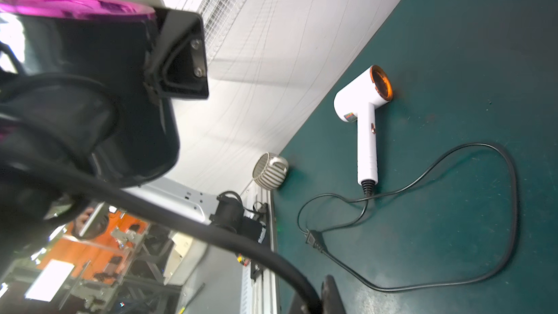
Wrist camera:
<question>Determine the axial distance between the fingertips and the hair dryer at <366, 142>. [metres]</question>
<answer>Approx. 0.337 metres.</answer>
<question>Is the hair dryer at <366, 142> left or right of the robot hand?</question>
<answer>right</answer>
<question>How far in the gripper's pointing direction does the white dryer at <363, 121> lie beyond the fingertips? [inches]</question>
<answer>It's 14.8 inches.</answer>
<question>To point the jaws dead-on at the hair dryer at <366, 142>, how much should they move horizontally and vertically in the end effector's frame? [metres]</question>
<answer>Shift 0.099 metres to the right and 0.076 metres down.</answer>
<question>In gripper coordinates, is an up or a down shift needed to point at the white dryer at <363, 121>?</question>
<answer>It's down.</answer>
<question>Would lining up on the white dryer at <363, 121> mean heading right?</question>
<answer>Yes</answer>
